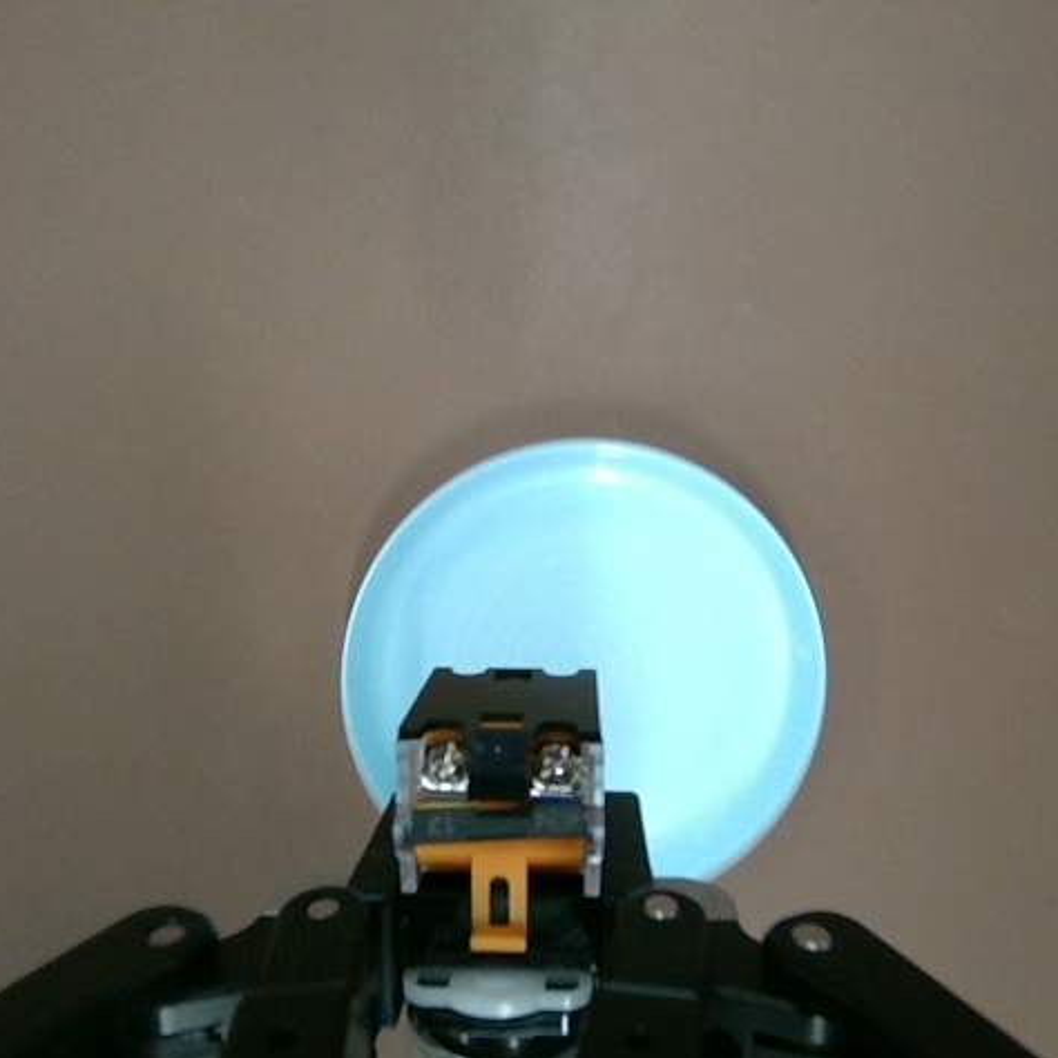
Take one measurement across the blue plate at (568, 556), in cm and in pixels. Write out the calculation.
True span ~ 18.3 cm
Edge pixels: (362, 588), (821, 701)
Span in the image = sqrt((821 - 362)**2 + (701 - 588)**2) = 473 px
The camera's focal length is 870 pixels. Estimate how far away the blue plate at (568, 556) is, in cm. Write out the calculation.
Distance from the camera = focal length * true span / span in the image = 870 * 18.3 / 473 = 33.7 cm
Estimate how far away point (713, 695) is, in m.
0.348
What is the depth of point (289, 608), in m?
0.340
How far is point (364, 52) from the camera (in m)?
0.314
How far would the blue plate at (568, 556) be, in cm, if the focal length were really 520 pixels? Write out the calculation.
Distance from the camera = focal length * true span / span in the image = 520 * 18.3 / 473 = 20.1 cm
